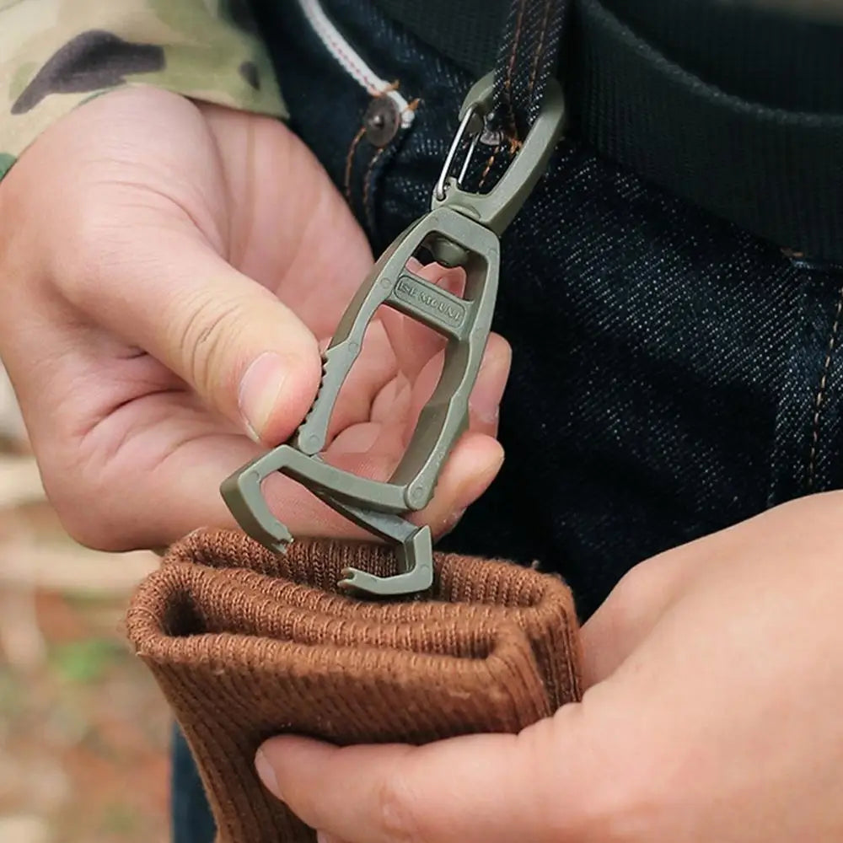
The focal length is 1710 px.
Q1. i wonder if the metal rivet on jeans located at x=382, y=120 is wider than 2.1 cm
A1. no

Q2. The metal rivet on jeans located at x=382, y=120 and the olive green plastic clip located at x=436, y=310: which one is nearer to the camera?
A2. the olive green plastic clip

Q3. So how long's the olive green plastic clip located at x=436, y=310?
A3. about 107 mm

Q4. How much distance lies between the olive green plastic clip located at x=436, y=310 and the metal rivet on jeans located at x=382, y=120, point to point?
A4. about 78 mm

